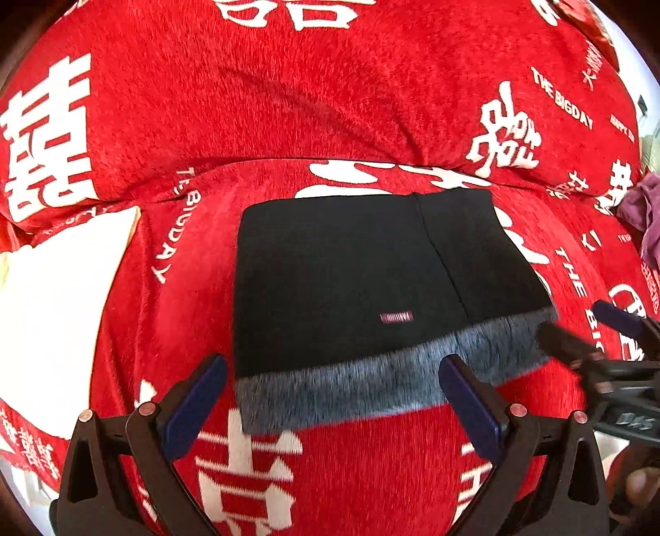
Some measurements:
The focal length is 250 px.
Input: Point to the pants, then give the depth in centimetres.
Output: x=363, y=289, 17 centimetres
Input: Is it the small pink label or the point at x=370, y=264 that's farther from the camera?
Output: The point at x=370, y=264
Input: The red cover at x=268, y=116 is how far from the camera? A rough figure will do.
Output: 28 centimetres
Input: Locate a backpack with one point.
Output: Not in the image
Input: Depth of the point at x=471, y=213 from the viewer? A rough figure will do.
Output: 22 centimetres
